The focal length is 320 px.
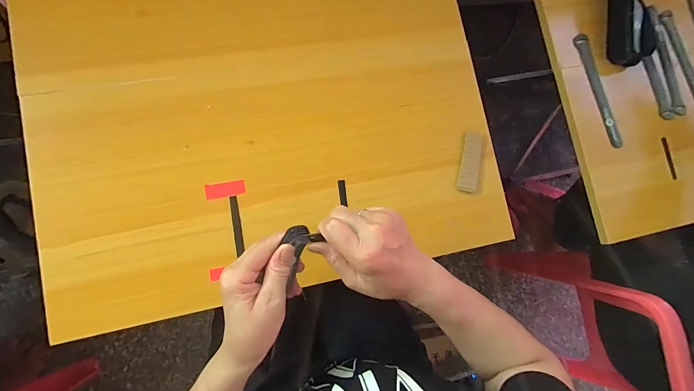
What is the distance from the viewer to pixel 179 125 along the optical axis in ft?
1.349

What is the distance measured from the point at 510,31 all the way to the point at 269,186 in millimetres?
1091

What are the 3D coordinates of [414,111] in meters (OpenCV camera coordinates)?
(0.096, -0.120, 0.459)

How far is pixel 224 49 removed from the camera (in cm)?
43.5

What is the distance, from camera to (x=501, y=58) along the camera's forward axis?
1150 mm

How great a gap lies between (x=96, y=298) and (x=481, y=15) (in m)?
1.367

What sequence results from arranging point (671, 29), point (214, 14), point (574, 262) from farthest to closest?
point (574, 262) > point (671, 29) > point (214, 14)

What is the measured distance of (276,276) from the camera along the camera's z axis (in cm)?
30.3

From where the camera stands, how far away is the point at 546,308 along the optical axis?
43.06 inches

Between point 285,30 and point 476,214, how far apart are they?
1.215ft

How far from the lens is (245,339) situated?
0.288 meters

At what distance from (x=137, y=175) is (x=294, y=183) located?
0.189 meters

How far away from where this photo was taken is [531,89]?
41.08 inches

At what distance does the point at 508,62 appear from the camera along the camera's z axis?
1128 mm

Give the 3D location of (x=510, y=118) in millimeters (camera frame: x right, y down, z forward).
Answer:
(578, -273, 1138)

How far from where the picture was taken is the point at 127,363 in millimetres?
881

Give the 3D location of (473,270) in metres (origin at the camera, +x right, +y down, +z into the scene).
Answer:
(0.411, 0.243, 1.052)

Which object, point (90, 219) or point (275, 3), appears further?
point (275, 3)

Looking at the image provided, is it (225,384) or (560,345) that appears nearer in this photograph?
(225,384)

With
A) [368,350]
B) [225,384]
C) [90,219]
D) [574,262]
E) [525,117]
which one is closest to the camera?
[225,384]

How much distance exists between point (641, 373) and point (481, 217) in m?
0.525

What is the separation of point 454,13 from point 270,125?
0.314m

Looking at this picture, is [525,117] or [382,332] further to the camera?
[525,117]
